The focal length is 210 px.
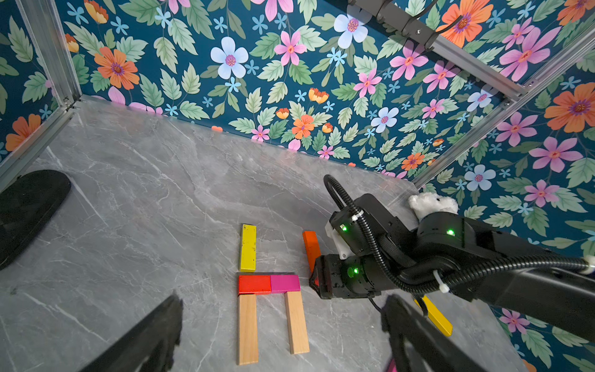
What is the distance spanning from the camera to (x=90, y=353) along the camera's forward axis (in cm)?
26.2

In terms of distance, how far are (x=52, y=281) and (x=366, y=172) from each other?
2.729 ft

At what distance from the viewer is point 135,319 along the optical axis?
0.297m

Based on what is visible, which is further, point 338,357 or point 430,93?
point 430,93

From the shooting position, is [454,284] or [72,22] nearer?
[454,284]

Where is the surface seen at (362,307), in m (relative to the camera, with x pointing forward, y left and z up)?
(0.444, -0.159, -0.240)

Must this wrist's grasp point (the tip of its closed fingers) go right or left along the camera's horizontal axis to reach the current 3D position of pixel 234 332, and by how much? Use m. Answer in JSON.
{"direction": "left", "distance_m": 0.086}

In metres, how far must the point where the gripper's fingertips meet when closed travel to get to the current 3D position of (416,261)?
0.202

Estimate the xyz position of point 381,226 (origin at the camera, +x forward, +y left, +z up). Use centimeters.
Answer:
(26.5, -11.9, -4.7)

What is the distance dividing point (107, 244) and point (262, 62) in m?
0.475

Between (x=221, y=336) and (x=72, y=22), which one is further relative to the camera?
(x=72, y=22)

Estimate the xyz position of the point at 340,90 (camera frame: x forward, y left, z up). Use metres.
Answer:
(0.583, -0.149, 0.255)

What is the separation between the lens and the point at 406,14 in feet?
1.434

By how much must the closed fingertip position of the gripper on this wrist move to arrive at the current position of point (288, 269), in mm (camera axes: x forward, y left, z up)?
(336, -1, -109)

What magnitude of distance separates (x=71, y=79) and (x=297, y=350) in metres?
0.734

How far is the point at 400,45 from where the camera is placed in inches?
20.23

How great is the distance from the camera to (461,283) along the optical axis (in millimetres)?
215

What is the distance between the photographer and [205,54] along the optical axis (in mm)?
486

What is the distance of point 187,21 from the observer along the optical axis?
44.0 centimetres

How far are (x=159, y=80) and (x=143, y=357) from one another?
0.605m

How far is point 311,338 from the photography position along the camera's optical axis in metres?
0.370

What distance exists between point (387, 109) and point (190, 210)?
24.03 inches

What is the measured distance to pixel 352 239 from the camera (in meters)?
0.290

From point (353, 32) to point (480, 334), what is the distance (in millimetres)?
772

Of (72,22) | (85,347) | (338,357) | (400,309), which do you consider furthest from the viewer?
(72,22)

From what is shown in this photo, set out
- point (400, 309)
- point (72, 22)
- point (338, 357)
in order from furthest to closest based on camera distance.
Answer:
point (72, 22) > point (338, 357) > point (400, 309)

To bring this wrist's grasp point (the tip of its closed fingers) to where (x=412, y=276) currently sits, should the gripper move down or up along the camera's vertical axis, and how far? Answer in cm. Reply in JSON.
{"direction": "down", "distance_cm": 4.4}
